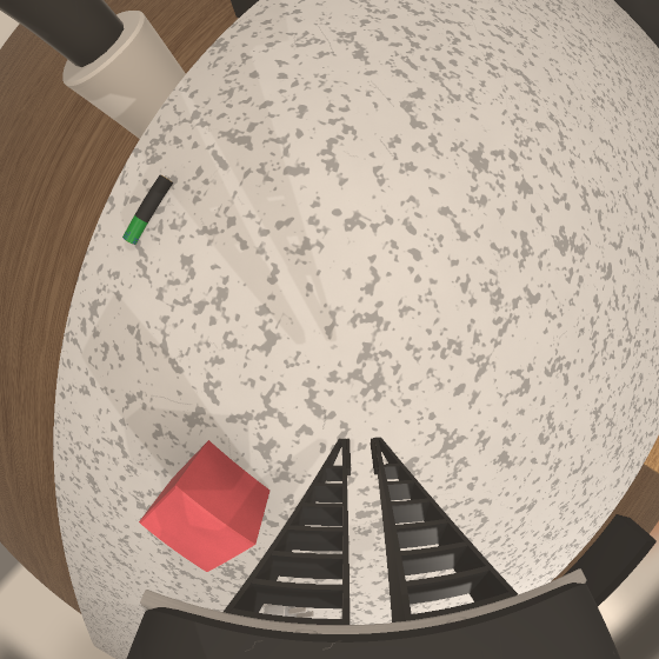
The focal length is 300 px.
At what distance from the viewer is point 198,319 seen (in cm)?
15.7

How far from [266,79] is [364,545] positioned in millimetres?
332

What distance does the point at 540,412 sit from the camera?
0.552 ft

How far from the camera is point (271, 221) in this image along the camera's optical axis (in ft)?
0.49

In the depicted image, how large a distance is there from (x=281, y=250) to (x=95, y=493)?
26.6 cm

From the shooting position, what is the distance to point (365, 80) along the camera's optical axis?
138 millimetres

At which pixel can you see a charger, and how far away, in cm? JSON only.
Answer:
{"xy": [287, 611], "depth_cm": 18.2}

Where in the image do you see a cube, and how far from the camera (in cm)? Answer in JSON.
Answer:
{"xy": [208, 510], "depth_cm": 12.0}

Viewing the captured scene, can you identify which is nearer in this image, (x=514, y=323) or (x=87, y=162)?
(x=514, y=323)

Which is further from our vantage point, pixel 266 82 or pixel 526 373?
pixel 526 373

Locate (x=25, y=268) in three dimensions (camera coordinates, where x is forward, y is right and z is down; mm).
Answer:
(884, -1514, -302)

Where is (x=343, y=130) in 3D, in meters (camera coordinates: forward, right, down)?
(0.143, 0.008, -0.115)

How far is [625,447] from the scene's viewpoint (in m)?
0.18

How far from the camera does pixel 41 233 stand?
0.86m

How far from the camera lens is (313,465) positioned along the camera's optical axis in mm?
170

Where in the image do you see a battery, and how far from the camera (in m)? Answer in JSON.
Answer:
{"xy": [147, 208], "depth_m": 0.139}

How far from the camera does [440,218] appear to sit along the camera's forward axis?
15.1 cm

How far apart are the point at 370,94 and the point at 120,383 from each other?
0.806ft

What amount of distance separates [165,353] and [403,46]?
10.24 inches
